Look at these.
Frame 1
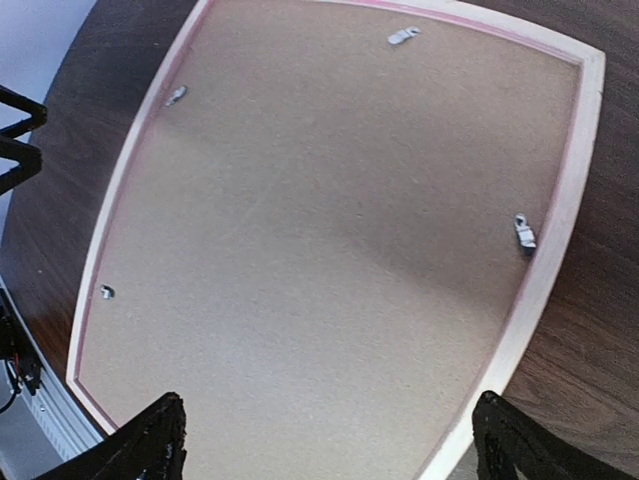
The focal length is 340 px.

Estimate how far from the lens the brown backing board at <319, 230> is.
20.1 centimeters
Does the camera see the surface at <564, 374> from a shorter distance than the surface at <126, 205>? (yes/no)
yes
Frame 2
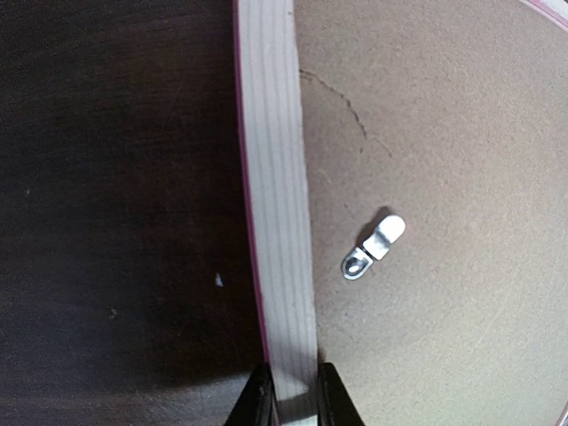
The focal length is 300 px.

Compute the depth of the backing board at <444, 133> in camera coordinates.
10.0 centimeters
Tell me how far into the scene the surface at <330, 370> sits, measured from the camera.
8.4 centimeters
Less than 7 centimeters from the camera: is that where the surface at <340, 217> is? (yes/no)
no
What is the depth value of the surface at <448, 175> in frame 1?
17.7 centimeters
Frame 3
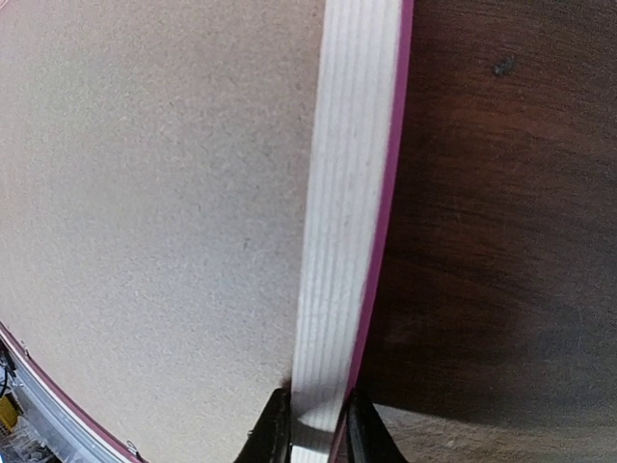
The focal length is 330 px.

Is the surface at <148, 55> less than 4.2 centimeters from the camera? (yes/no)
no
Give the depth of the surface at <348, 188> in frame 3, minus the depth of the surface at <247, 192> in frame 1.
-15.7 centimeters
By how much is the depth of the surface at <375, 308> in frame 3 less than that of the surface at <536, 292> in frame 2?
4.5 centimeters
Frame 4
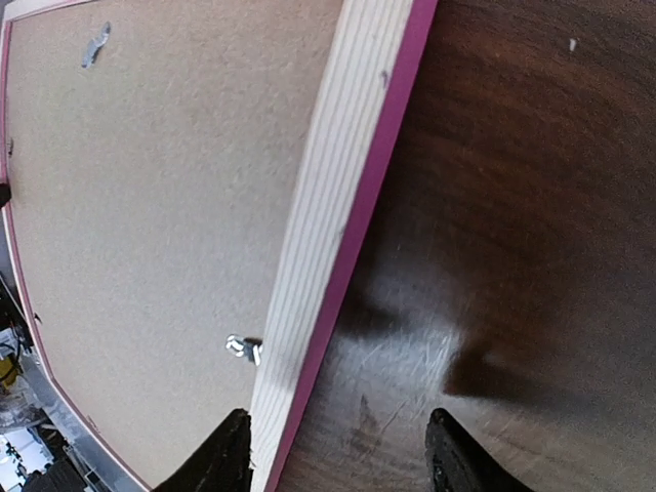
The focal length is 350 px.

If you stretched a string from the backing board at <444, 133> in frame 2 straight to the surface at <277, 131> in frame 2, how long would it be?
6.5 centimeters
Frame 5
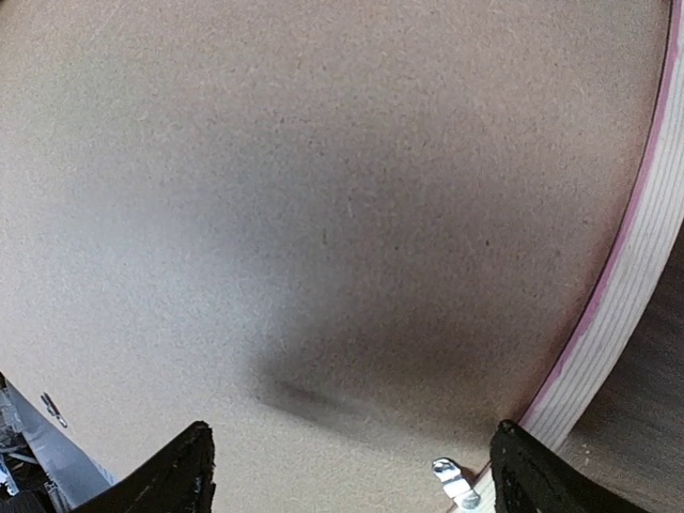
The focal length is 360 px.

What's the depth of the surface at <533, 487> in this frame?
6.5 centimeters
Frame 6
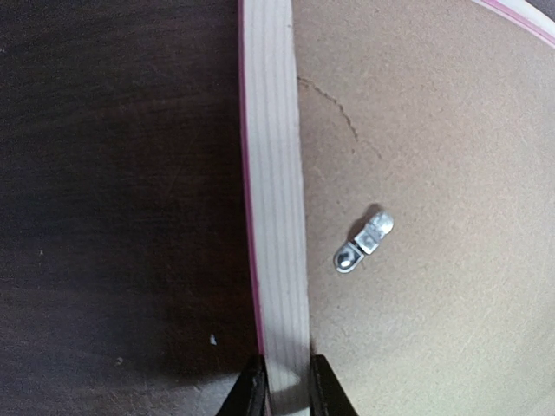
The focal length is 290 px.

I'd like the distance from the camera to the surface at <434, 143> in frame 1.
18.1 centimeters
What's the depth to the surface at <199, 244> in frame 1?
23.0 centimeters
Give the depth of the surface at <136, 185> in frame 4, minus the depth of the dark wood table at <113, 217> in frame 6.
4.7 centimeters
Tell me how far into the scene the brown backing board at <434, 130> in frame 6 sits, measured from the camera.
10.0 centimeters
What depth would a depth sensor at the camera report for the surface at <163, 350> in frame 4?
16.0 centimeters
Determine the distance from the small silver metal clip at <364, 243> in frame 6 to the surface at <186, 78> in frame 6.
8.3 centimeters
